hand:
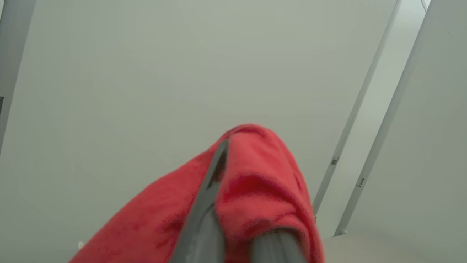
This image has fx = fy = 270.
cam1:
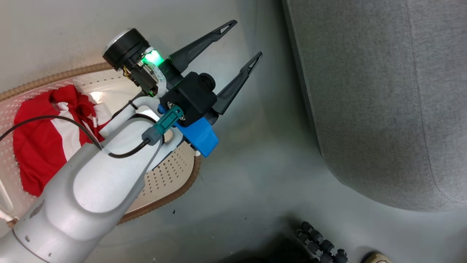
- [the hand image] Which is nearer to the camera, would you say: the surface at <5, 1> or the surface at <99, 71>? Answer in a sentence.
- The surface at <5, 1> is closer to the camera.
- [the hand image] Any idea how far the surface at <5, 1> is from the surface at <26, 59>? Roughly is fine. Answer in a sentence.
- I'd say 8 centimetres.
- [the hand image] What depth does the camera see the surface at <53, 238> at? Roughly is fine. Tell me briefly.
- Somewhere near 51 centimetres.
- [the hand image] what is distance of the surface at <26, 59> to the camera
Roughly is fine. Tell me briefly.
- Approximately 39 centimetres.
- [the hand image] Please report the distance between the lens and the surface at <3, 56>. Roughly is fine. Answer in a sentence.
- It's 37 centimetres away.
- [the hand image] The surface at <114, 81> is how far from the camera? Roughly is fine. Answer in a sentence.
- It's roughly 48 centimetres from the lens.
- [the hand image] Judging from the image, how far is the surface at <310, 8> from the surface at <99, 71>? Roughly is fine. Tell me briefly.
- Around 58 centimetres, point to point.
